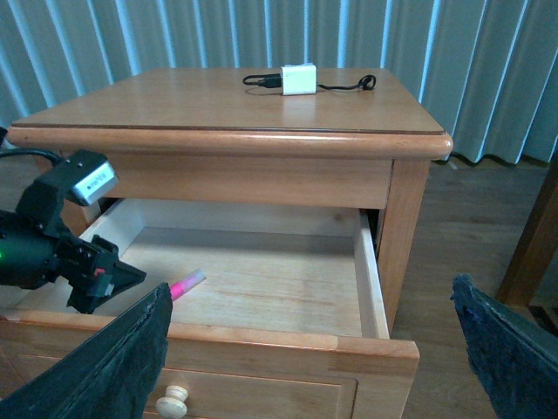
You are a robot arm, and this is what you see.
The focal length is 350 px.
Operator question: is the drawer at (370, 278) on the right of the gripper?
yep
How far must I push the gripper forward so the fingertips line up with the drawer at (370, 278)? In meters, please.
0.197
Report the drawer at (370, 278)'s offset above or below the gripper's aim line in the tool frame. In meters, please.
down 0.164
